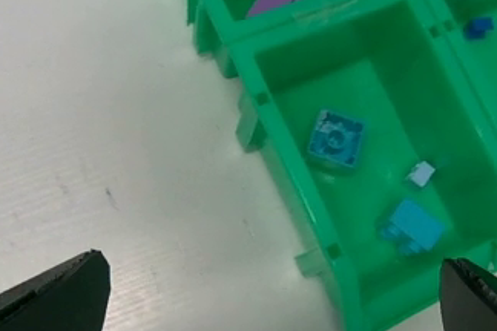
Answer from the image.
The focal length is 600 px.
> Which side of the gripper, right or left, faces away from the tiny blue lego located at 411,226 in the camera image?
Left.
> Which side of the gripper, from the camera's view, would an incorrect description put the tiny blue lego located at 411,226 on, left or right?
Left.
